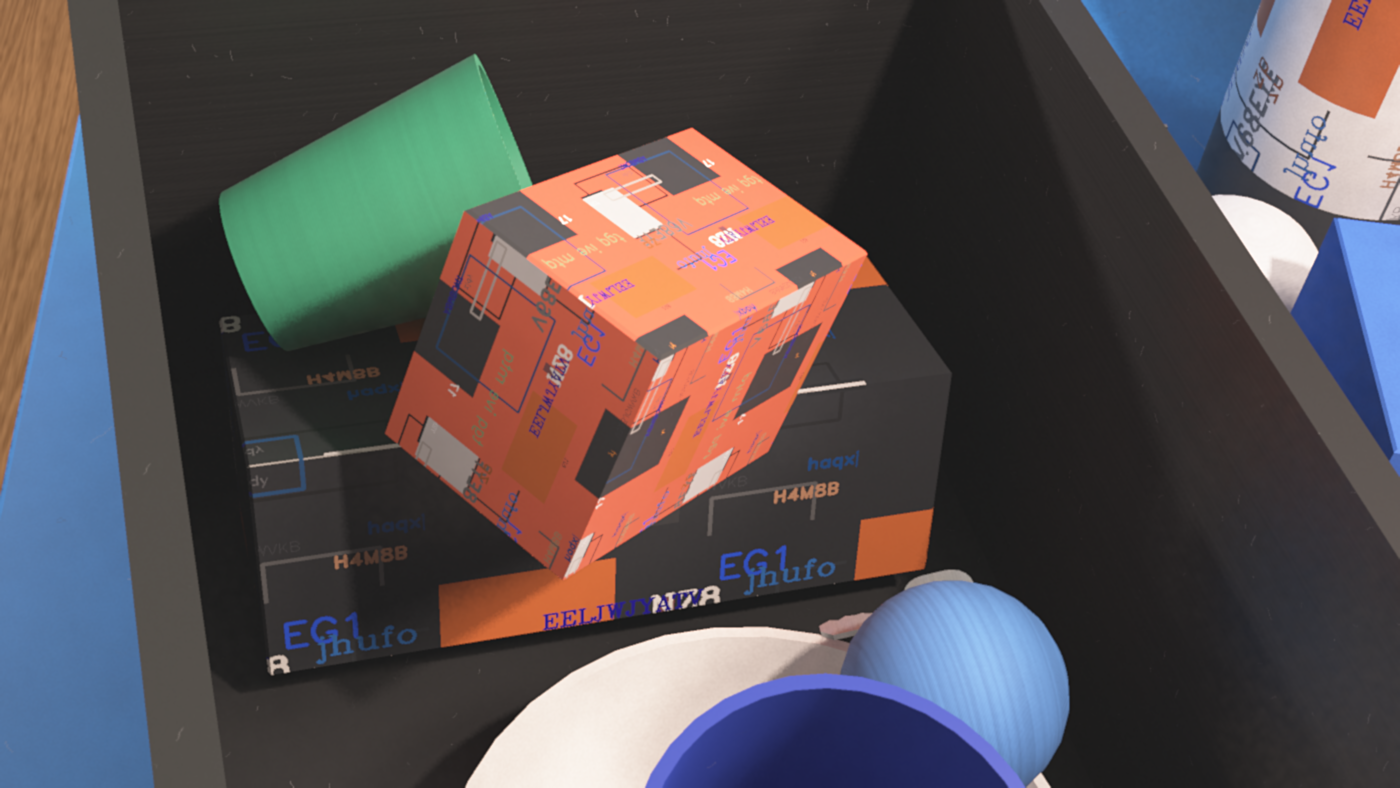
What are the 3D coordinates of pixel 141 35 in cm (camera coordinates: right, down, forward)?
(-14.9, -9.6, 52.3)

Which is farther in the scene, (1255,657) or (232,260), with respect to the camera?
(232,260)

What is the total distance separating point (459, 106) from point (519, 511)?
11.0cm

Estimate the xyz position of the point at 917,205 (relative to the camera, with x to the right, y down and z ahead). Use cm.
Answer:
(6.9, -6.0, 62.4)

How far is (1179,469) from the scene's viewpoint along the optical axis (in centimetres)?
48.4

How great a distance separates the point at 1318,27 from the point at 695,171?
0.26m

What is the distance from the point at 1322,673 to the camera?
434mm

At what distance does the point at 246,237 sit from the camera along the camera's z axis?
506 millimetres

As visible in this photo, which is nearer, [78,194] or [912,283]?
[912,283]

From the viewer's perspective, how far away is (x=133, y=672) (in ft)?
1.80

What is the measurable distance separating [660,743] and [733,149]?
19.3 cm

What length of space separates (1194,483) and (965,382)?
0.14m

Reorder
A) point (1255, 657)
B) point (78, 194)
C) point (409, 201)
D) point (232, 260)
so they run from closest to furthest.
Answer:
1. point (1255, 657)
2. point (409, 201)
3. point (232, 260)
4. point (78, 194)

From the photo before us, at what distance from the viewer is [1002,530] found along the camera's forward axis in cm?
59.3

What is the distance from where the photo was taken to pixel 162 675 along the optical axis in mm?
350

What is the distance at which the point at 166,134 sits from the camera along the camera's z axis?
0.55 meters

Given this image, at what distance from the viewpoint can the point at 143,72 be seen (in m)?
0.53
